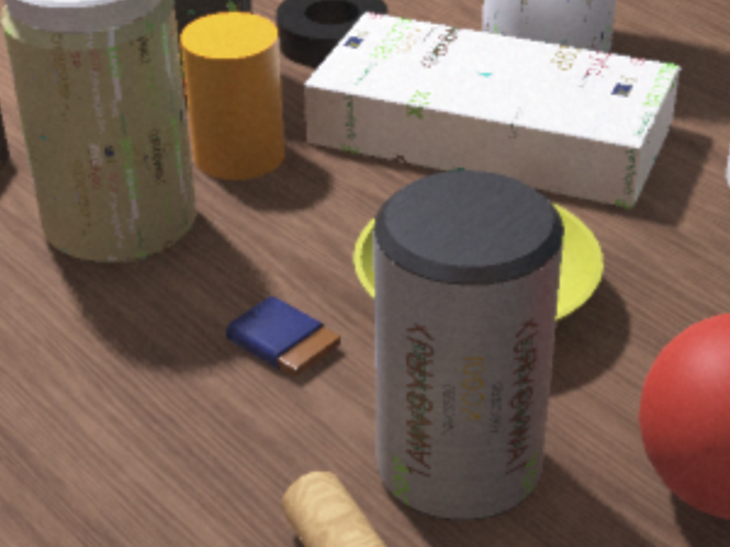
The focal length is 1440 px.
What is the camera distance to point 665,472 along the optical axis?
53.3 cm

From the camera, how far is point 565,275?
66.0 centimetres

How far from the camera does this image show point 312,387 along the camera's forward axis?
616mm

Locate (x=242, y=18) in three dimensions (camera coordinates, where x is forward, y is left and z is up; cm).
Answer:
(73.8, 6.2, 12.8)

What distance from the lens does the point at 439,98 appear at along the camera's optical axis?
29.04 inches

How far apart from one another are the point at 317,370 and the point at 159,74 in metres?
0.148

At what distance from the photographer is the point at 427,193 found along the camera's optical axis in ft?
1.689

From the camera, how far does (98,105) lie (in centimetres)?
63.2

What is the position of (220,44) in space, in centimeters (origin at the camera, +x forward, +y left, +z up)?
(71.6, 7.1, 11.1)

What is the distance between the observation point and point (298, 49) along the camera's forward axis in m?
0.837

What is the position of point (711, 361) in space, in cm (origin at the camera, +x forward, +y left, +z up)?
(51.9, -12.4, -3.2)

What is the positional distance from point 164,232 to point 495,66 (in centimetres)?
20.1

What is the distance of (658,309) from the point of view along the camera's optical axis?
656 mm

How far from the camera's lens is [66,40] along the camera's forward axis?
61.6 cm
